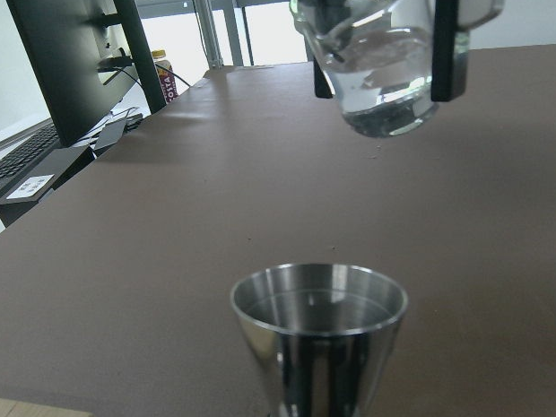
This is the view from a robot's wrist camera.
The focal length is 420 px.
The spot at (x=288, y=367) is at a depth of 100 mm.
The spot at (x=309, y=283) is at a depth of 134 mm.
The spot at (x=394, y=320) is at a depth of 98 mm.
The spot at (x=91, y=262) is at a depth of 464 mm.
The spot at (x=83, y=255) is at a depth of 478 mm.
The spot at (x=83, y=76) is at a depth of 761 mm.
